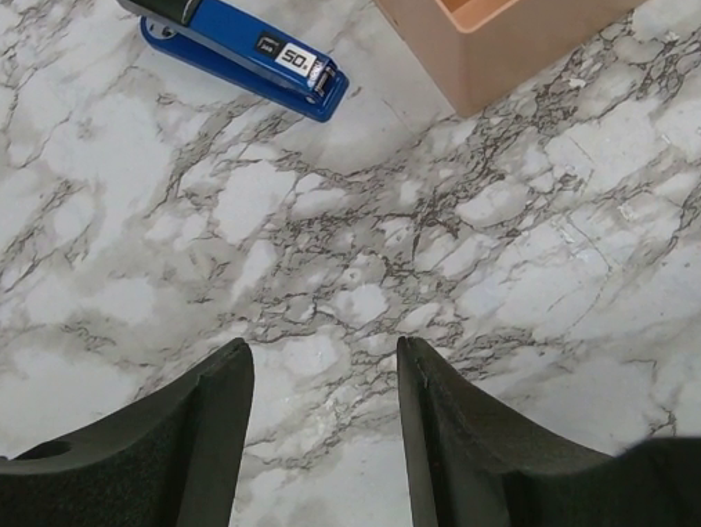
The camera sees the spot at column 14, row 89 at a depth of 389 mm.
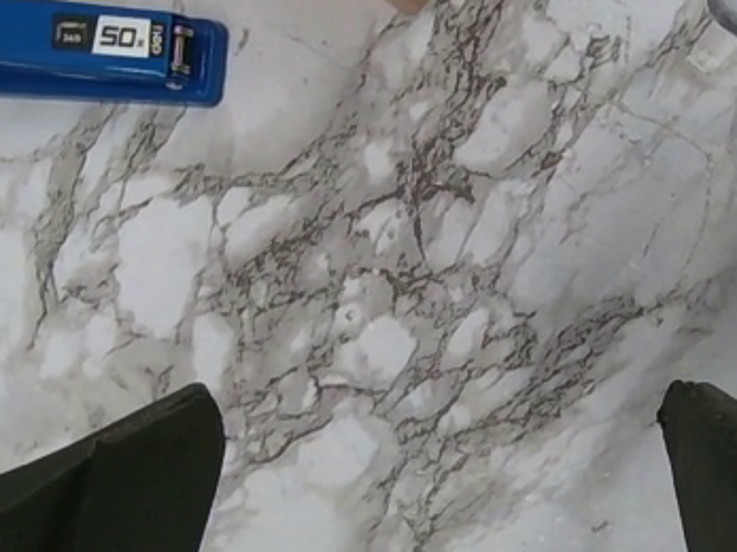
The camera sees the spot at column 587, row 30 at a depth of 282 mm.
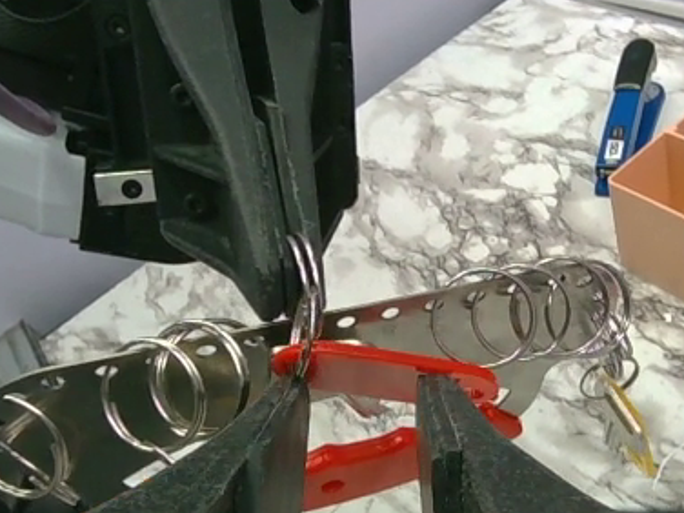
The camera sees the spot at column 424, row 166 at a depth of 724 mm.
